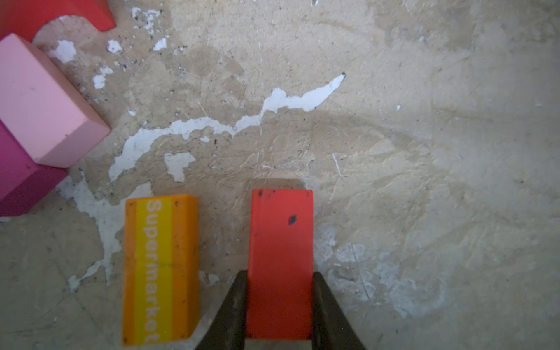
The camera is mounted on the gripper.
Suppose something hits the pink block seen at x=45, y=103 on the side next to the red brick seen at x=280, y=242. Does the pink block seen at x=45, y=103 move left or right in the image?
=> left
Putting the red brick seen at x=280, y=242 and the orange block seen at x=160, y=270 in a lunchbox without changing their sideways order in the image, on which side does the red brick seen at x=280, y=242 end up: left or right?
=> right
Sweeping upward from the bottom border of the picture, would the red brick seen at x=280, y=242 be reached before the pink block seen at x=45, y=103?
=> yes
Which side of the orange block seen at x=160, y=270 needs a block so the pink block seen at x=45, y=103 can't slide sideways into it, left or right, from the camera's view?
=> left
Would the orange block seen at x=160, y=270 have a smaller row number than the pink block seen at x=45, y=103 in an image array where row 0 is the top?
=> no
